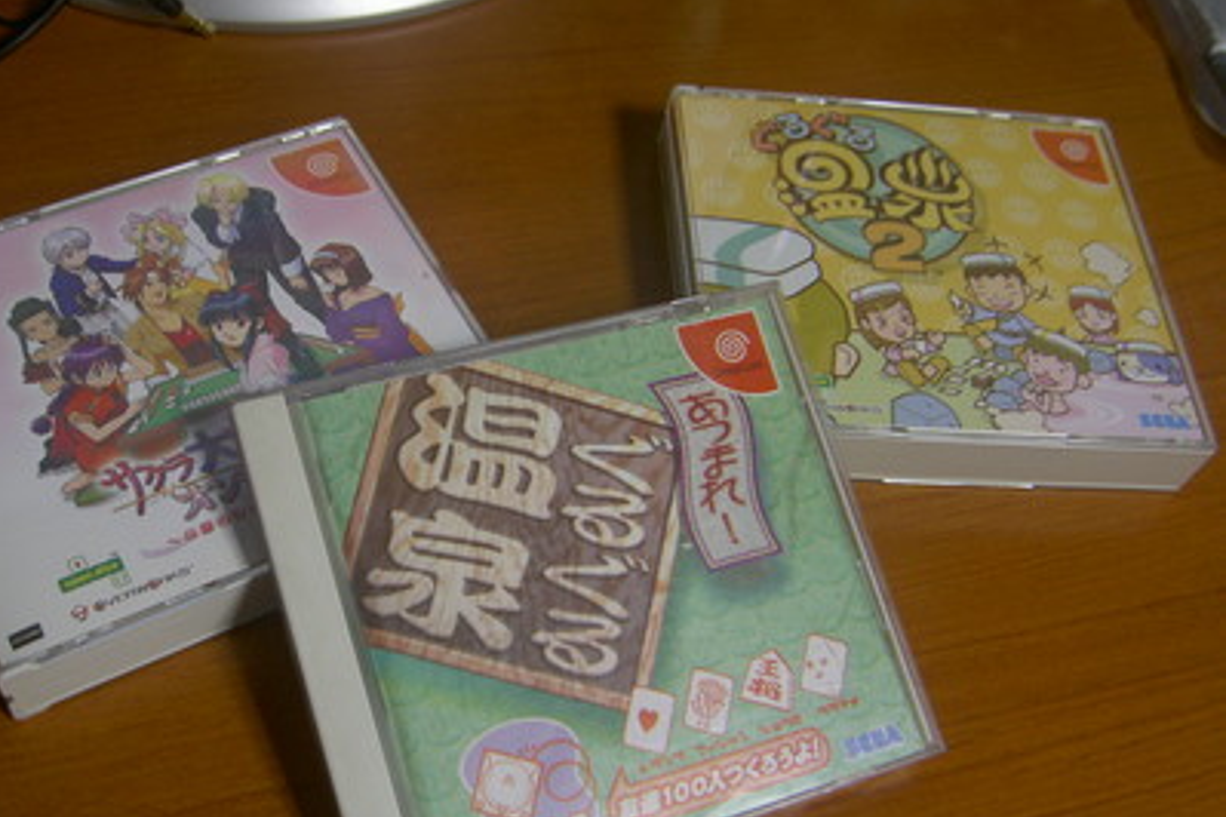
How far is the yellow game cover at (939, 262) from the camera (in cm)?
40.6
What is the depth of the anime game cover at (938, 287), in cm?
40.6
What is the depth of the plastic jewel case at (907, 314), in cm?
40.6
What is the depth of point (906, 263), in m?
0.394
